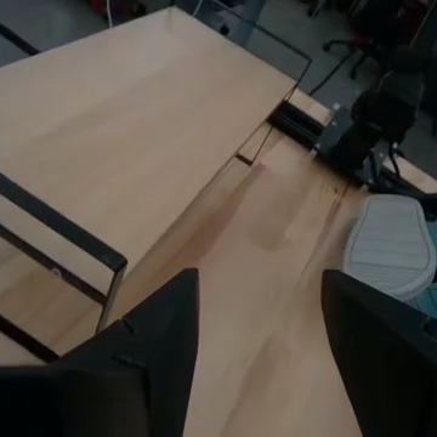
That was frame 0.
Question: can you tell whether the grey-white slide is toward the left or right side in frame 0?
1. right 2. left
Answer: 1

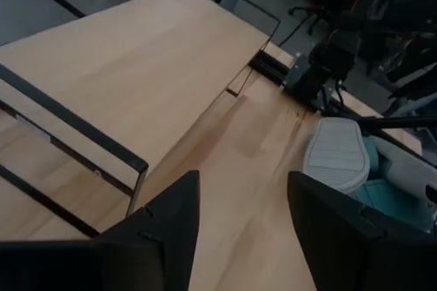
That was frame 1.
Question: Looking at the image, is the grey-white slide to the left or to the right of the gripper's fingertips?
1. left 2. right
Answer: 2

